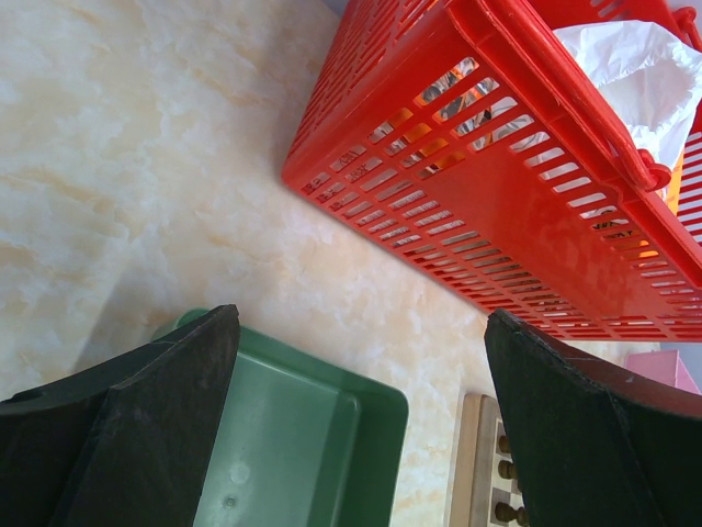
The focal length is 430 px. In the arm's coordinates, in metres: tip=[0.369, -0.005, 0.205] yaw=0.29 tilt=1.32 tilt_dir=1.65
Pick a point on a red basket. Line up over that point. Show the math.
Red basket: pixel (466, 203)
Spot straight below the gripper: (187, 374)
Offset right in the image ≈ 0.139 m
Offset up in the image ≈ 0.118 m
Image right, in the arm's axes = (cos(yaw), sin(yaw)) = (cos(0.29), sin(0.29)) = (0.958, 0.286)
Image up, in the arm's axes = (-sin(yaw), cos(yaw)) = (-0.286, 0.958)
Move = offset right * image right + offset up * image up = 0.139 * (0.958, 0.286) + 0.118 * (-0.286, 0.958) = (0.099, 0.153) m
Target = tip + move = (0.369, -0.005) + (0.099, 0.153) = (0.468, 0.148) m
Distance to move = sqrt(0.099^2 + 0.153^2) = 0.182 m
Lined up already (within 0.02 m)? 0.182 >= 0.02, so no
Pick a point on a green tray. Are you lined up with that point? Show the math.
Green tray: pixel (305, 455)
Spot straight below the gripper: (187, 374)
Offset right in the image ≈ 0.096 m
Offset up in the image ≈ -0.052 m
Image right, in the arm's axes = (cos(yaw), sin(yaw)) = (cos(0.29), sin(0.29)) = (0.958, 0.286)
Image up, in the arm's axes = (-sin(yaw), cos(yaw)) = (-0.286, 0.958)
Move = offset right * image right + offset up * image up = 0.096 * (0.958, 0.286) + (-0.052) * (-0.286, 0.958) = (0.107, -0.022) m
Target = tip + move = (0.369, -0.005) + (0.107, -0.022) = (0.476, -0.027) m
Distance to move = sqrt(0.107^2 + (-0.022)^2) = 0.109 m
Lined up (within 0.02 m)? 0.109 >= 0.02, so no
